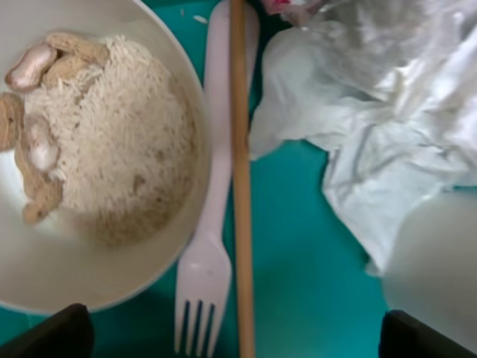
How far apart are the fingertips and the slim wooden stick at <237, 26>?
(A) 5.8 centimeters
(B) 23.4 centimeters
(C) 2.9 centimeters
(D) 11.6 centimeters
D
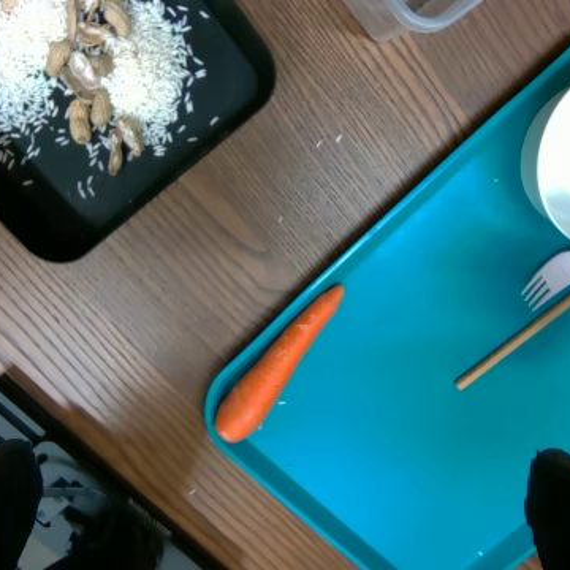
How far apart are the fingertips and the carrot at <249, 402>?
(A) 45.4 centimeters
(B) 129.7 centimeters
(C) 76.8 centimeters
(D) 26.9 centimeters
D
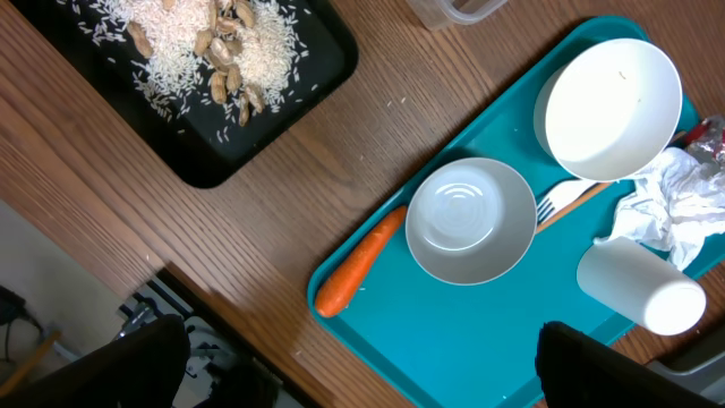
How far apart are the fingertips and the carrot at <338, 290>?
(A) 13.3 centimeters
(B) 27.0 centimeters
B
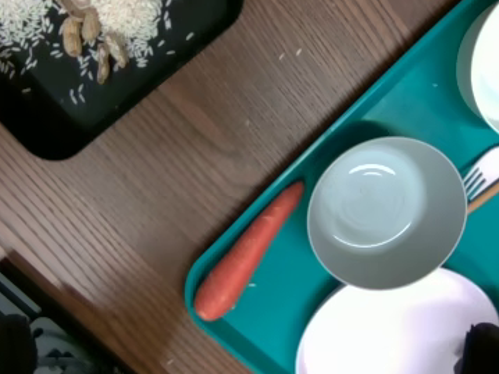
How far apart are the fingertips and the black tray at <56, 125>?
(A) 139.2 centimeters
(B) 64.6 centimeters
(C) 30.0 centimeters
C
